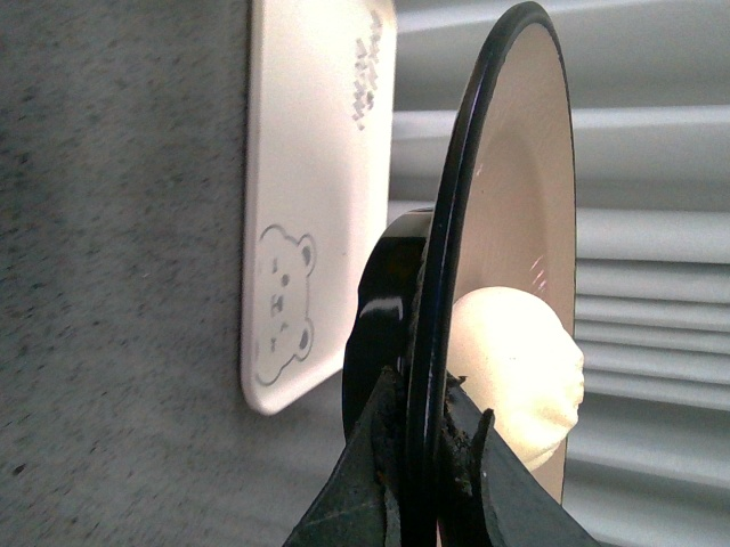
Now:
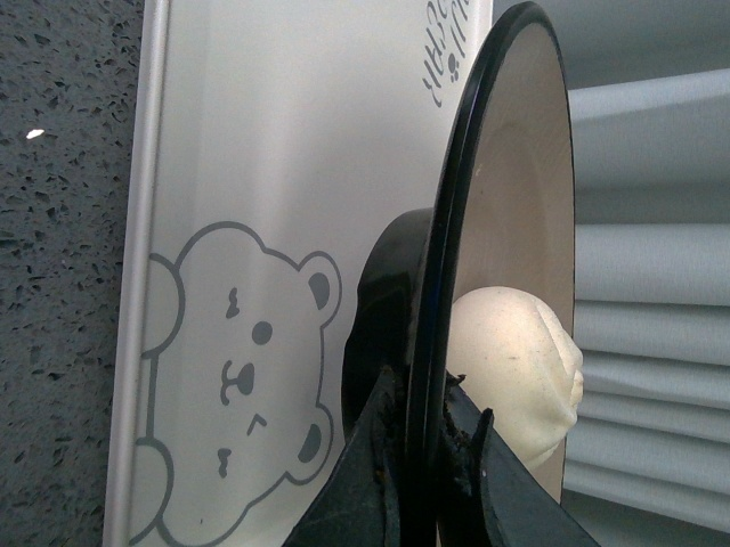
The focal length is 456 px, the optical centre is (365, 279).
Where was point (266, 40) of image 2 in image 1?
[287, 124]
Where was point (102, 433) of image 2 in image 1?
[237, 325]
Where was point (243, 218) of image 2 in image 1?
[280, 222]
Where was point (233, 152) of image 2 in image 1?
[276, 189]
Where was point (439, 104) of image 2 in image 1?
[362, 128]
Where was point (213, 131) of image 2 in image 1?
[270, 181]
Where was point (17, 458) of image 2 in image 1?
[217, 333]
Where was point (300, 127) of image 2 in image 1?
[300, 166]
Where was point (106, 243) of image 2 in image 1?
[237, 241]
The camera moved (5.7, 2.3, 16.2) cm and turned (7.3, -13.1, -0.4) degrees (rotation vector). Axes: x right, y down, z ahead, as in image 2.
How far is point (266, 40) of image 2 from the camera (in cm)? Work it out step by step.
Match in image 1: (287, 124)
Lens distortion: small
Corrected for the turn = (287, 124) rotated by (-7.3, 13.1, 0.4) degrees = (394, 188)
Shift in y = 188 − 40 = 148 px
Pixels from centre = 188 − 279 = -91 px
Depth = (focal length × move down − pixels from centre × move ahead) / shift = (456 × 2.3 − (-91) × 16.2) / 148 = (1048.8 − (-1474.2)) / 148 = 2523 / 148 = 17.0 cm
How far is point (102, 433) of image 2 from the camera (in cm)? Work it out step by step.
Match in image 1: (237, 325)
Lens distortion: small
Corrected for the turn = (237, 325) rotated by (-7.3, 13.1, 0.4) degrees = (343, 382)
Shift in x = 343 − 102 = 241 px
Pixels from centre = 343 − 365 = -22 px
Depth = (focal length × move right − pixels from centre × move ahead) / shift = (456 × 5.7 − (-22) × 16.2) / 241 = (2599.2 − (-356.4)) / 241 = 2955.6 / 241 = 12.3 cm
